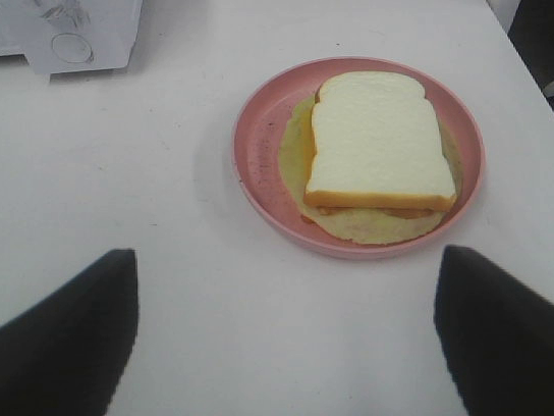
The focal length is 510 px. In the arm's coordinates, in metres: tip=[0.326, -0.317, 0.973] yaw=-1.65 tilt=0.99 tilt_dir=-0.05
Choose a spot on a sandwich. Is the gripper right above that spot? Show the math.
Sandwich: at (378, 143)
Where the gripper would land: below the image
Offset right in the image ≈ 0.068 m
Offset up in the image ≈ 0.191 m
Image right, in the arm's axes = (cos(yaw), sin(yaw)) = (cos(-1.65), sin(-1.65)) = (-0.079, -0.997)
Image up, in the arm's axes = (-sin(yaw), cos(yaw)) = (0.997, -0.079)
Move = offset right · image right + offset up · image up = 0.068 · (-0.079, -0.997) + 0.191 · (0.997, -0.079) = (0.185, -0.083) m
New position = tip + move = (0.326, -0.317) + (0.185, -0.083) = (0.511, -0.400) m
Distance to move = √(0.185² + (-0.083)²) = 0.203 m
Lined up (within 0.02 m)? 0.203 ≥ 0.02, so no
